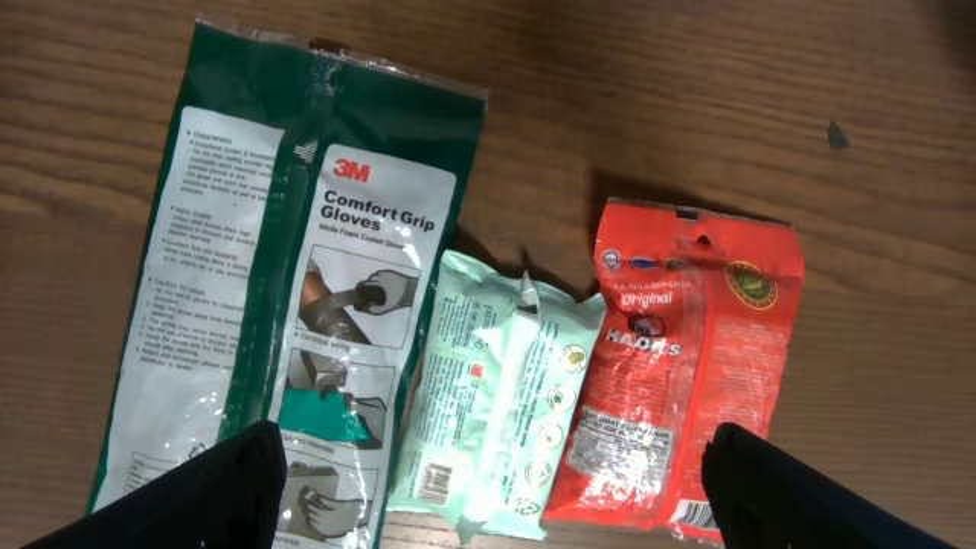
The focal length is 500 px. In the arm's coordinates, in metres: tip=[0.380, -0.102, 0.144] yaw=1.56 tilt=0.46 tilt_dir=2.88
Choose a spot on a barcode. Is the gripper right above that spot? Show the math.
Barcode: at (435, 481)
Where the gripper would land: (454, 346)
Gap right in the image ≈ -0.007 m
Gap up in the image ≈ -0.063 m
Image right, in the arm's axes = (cos(yaw), sin(yaw)) = (cos(1.56), sin(1.56)) = (0.011, 1.000)
Image up, in the arm's axes = (-sin(yaw), cos(yaw)) = (-1.000, 0.011)
Move = gap right * image right + gap up * image up = -0.007 * (0.011, 1.000) + (-0.063) * (-1.000, 0.011) = (0.063, -0.008) m
New position = tip + move = (0.380, -0.102) + (0.063, -0.008) = (0.443, -0.110) m
Distance to move = sqrt(0.063^2 + (-0.008)^2) = 0.064 m
Lined up (within 0.02 m)? 0.064 >= 0.02, so no
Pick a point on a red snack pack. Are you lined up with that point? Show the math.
Red snack pack: at (699, 269)
Where the gripper would land: (454, 346)
Gap right in the image ≈ 0.114 m
Gap up in the image ≈ 0.037 m
Image right, in the arm's axes = (cos(yaw), sin(yaw)) = (cos(1.56), sin(1.56)) = (0.011, 1.000)
Image up, in the arm's axes = (-sin(yaw), cos(yaw)) = (-1.000, 0.011)
Move = gap right * image right + gap up * image up = 0.114 * (0.011, 1.000) + 0.037 * (-1.000, 0.011) = (-0.036, 0.114) m
New position = tip + move = (0.380, -0.102) + (-0.036, 0.114) = (0.344, 0.012) m
Distance to move = sqrt((-0.036)^2 + 0.114^2) = 0.120 m
Lined up (within 0.02 m)? 0.120 >= 0.02, so no
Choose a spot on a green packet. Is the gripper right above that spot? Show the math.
Green packet: at (513, 333)
Where the gripper would land: (454, 346)
Gap right in the image ≈ 0.027 m
Gap up in the image ≈ 0.007 m
Image right, in the arm's axes = (cos(yaw), sin(yaw)) = (cos(1.56), sin(1.56)) = (0.011, 1.000)
Image up, in the arm's axes = (-sin(yaw), cos(yaw)) = (-1.000, 0.011)
Move = gap right * image right + gap up * image up = 0.027 * (0.011, 1.000) + 0.007 * (-1.000, 0.011) = (-0.007, 0.027) m
New position = tip + move = (0.380, -0.102) + (-0.007, 0.027) = (0.373, -0.075) m
Distance to move = sqrt((-0.007)^2 + 0.027^2) = 0.028 m
Lined up (within 0.02 m)? 0.028 >= 0.02, so no
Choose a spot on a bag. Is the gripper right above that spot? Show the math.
Bag: at (324, 139)
Where the gripper would land: (454, 346)
Gap right in the image ≈ -0.060 m
Gap up in the image ≈ 0.094 m
Image right, in the arm's axes = (cos(yaw), sin(yaw)) = (cos(1.56), sin(1.56)) = (0.011, 1.000)
Image up, in the arm's axes = (-sin(yaw), cos(yaw)) = (-1.000, 0.011)
Move = gap right * image right + gap up * image up = -0.060 * (0.011, 1.000) + 0.094 * (-1.000, 0.011) = (-0.095, -0.059) m
New position = tip + move = (0.380, -0.102) + (-0.095, -0.059) = (0.285, -0.161) m
Distance to move = sqrt((-0.095)^2 + (-0.059)^2) = 0.112 m
Lined up (within 0.02 m)? 0.112 >= 0.02, so no
